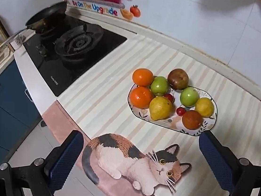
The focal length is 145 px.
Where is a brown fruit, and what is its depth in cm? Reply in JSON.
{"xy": [177, 79], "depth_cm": 39.3}
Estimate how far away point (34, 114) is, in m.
1.12
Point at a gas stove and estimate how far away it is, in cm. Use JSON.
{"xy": [76, 54], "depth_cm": 57.4}
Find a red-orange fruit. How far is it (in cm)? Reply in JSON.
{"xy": [191, 119], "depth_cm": 34.8}
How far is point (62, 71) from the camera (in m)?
0.54
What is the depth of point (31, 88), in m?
0.51
